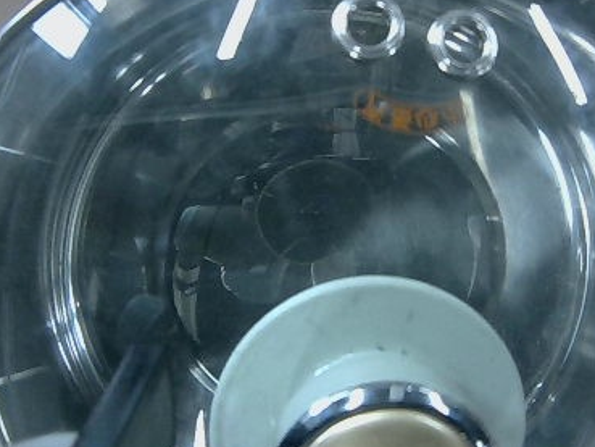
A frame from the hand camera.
**Question:** What's the distance from my viewpoint to the spot at pixel (10,63)?
A) 4 inches
B) 7 inches
**Answer:** B) 7 inches

**Question:** how far between the spot at pixel (297,376) and the spot at pixel (10,63)
**Answer:** 4 inches

**Question:** What is the distance between the spot at pixel (403,423) and the spot at pixel (361,107), measured point to point?
A) 5 inches
B) 1 inch
C) 2 inches
**Answer:** A) 5 inches

**Question:** What's the z-distance of the spot at pixel (403,423) from the camera?
A) 4 inches
B) 5 inches
C) 8 inches
D) 2 inches
**Answer:** B) 5 inches

**Question:** what is distance of the spot at pixel (361,107) to the camera
A) 6 inches
B) 9 inches
**Answer:** B) 9 inches

